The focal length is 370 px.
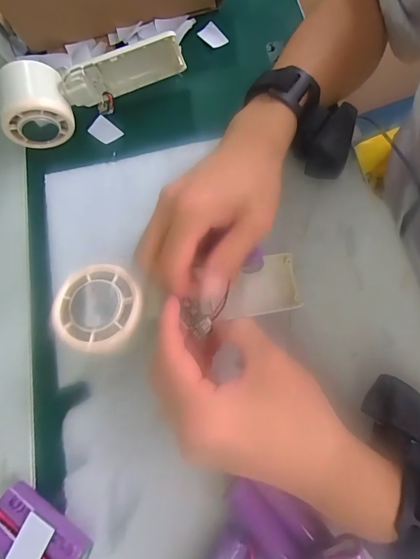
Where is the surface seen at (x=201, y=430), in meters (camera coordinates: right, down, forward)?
(-0.002, 0.071, 0.193)

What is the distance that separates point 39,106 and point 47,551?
0.31 m

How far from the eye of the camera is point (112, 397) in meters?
0.29

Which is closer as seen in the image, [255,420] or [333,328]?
[255,420]

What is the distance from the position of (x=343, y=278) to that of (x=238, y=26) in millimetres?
284

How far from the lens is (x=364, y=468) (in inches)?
7.71

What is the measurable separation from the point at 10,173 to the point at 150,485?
0.917 ft

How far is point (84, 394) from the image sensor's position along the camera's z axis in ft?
0.95

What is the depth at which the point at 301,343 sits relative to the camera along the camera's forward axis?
0.28 meters

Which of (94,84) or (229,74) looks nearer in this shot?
(94,84)

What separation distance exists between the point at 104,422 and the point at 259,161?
8.37 inches

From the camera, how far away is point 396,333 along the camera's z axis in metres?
0.27

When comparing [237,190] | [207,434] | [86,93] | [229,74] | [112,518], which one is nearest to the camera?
[207,434]

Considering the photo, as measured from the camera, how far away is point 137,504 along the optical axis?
27.1 centimetres

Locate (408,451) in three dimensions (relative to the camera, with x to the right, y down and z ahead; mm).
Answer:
(118, 100, 222)

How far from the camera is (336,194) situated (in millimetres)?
295

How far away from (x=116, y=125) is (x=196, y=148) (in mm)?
86

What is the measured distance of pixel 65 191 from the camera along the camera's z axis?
1.050 feet

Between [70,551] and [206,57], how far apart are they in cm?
40.7

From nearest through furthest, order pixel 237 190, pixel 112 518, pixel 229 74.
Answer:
pixel 237 190
pixel 112 518
pixel 229 74

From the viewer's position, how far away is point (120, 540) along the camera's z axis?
0.885 ft

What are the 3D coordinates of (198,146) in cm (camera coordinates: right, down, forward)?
(-0.9, -12.2, 31.9)
